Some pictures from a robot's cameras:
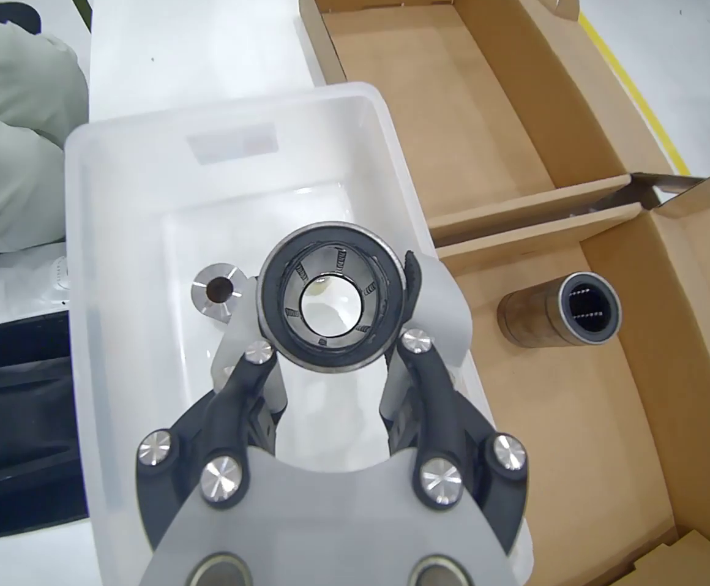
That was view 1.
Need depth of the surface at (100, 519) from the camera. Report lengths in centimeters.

Roughly 12.3 cm

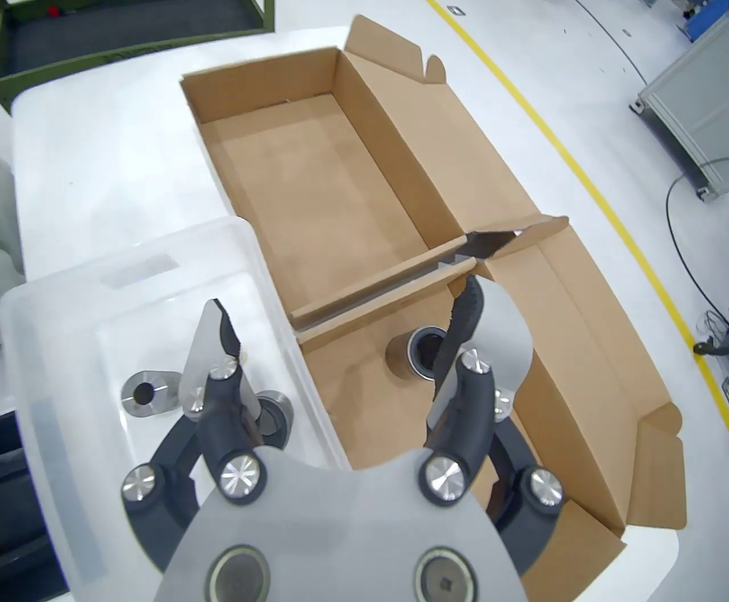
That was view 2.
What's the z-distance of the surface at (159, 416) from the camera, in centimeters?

Roughly 26.3 cm

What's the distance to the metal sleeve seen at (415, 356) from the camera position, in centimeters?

Roughly 25.0 cm

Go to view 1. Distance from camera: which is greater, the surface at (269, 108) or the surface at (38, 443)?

The surface at (38, 443)

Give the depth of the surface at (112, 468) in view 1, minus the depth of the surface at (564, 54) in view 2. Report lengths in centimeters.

-181.4 cm

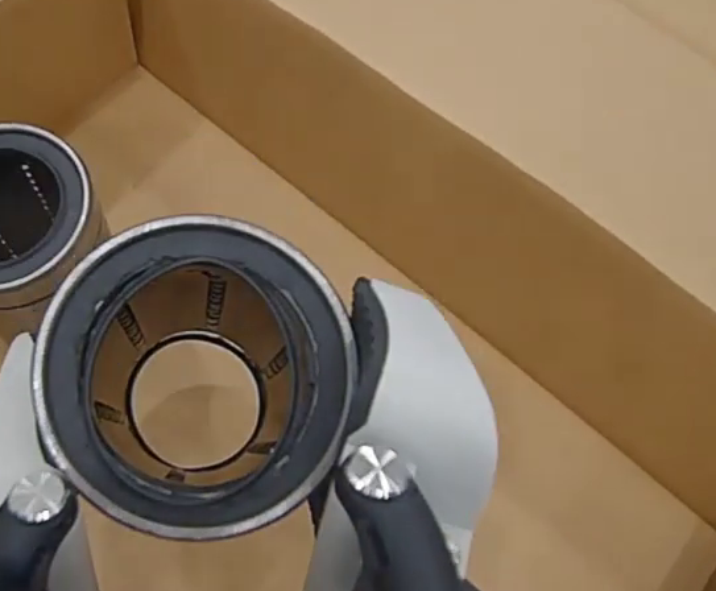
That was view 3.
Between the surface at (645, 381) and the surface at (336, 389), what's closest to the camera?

The surface at (336, 389)

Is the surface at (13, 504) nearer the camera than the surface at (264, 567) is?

Yep

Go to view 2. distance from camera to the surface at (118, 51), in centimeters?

Roughly 54.7 cm

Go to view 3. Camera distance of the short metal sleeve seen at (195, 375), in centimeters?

Roughly 21.8 cm

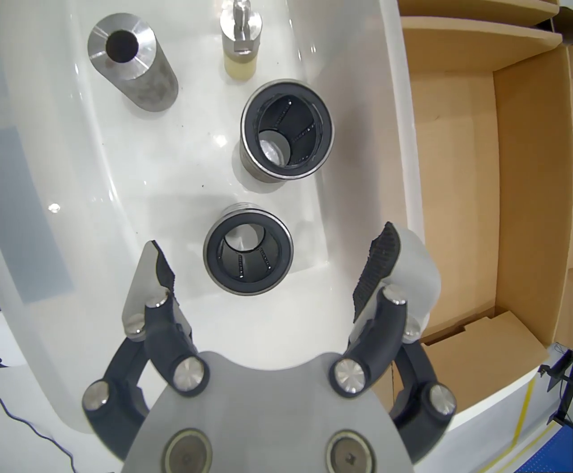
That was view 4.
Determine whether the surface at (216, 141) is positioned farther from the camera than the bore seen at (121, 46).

Yep

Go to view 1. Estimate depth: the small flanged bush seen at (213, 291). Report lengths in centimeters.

Roughly 19.7 cm

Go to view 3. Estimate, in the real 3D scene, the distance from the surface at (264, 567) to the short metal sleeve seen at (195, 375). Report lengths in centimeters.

Roughly 6.9 cm

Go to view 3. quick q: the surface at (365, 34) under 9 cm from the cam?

Nope

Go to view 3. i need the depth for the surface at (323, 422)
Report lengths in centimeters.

Roughly 10.3 cm

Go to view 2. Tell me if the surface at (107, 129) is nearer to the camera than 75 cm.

Yep

